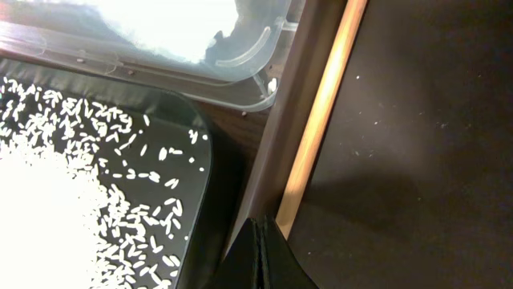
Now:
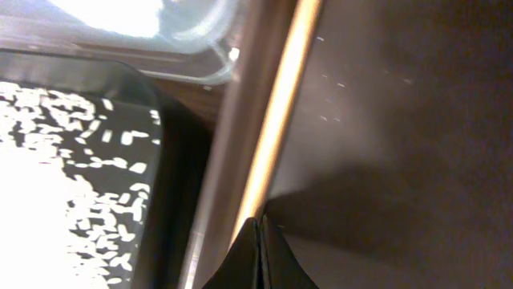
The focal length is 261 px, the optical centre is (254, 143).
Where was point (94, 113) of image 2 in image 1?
[131, 127]
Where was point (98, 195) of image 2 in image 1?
[130, 205]
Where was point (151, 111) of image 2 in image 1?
[189, 132]
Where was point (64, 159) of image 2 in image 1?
[100, 167]
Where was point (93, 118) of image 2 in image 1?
[130, 131]
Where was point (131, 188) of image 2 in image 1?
[165, 202]
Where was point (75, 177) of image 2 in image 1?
[111, 185]
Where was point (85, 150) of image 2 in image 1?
[123, 162]
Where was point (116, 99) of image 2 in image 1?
[155, 116]
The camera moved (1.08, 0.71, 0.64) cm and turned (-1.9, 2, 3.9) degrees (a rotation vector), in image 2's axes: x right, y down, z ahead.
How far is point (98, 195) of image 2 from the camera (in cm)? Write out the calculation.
Match in image 1: (130, 205)
Lens distortion: small
With the camera's turn undone = (130, 205) rotated by (1.9, -2, -3.9) degrees = (124, 206)
Disparity in x = 124 - 98 = 26 px
Pixels from centre = 124 - 254 = -130 px
Depth = (focal length · move right - pixels from centre · move ahead) / disparity = (261 · 1.08 - (-130) · 0.64) / 26 = (281.88 - (-83.2)) / 26 = 365.08 / 26 = 14.0 cm
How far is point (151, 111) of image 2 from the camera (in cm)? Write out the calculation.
Match in image 1: (189, 132)
Lens distortion: small
With the camera's turn undone = (189, 132) rotated by (1.9, -2, -3.9) degrees = (178, 128)
Disparity in x = 178 - 151 = 27 px
Pixels from centre = 178 - 254 = -76 px
Depth = (focal length · move right - pixels from centre · move ahead) / disparity = (261 · 1.08 - (-76) · 0.64) / 27 = (281.88 - (-48.64)) / 27 = 330.52 / 27 = 12.2 cm
